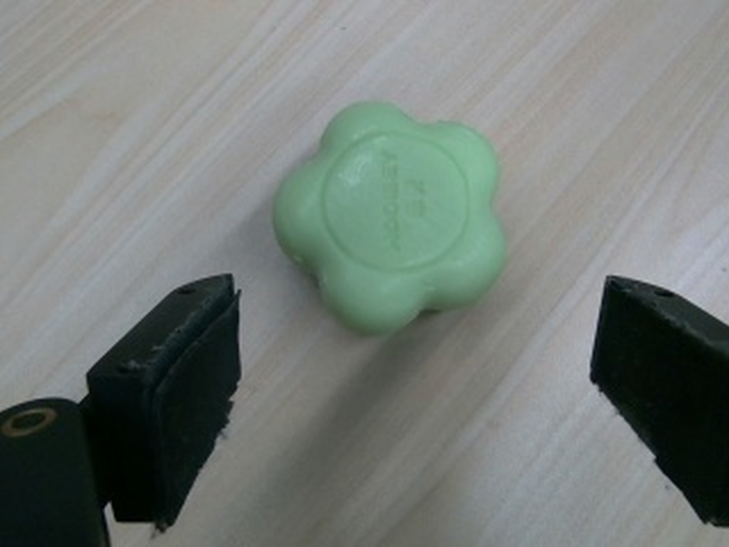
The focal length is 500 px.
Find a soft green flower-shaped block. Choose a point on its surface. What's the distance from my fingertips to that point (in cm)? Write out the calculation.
Where the fingertips would meet: pixel (415, 306), depth ≈ 11.4 cm
Soft green flower-shaped block: pixel (386, 222), depth ≈ 12.6 cm
Forward = object depth − fingertip depth = 12.6 − 11.4 = 1.2 cm
Right of the fingertips ≈ -0.6 cm
Down from the fingertips ≈ -2.1 cm
Distance = √(forward² + right² + down²) = √(1.2² + (-0.6)² + (-2.1)²) = 2.5 cm
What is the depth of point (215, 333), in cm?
8.3
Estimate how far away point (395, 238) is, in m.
0.126
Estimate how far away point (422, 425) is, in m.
0.151
